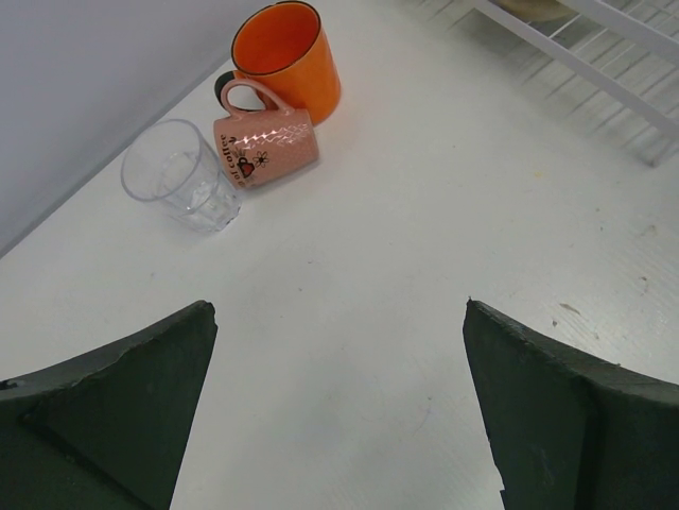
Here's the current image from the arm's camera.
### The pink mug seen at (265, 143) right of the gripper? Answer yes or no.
No

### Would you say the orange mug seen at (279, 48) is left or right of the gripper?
Left

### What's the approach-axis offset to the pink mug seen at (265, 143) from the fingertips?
24.0 centimeters

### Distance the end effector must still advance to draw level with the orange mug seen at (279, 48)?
35.3 centimeters

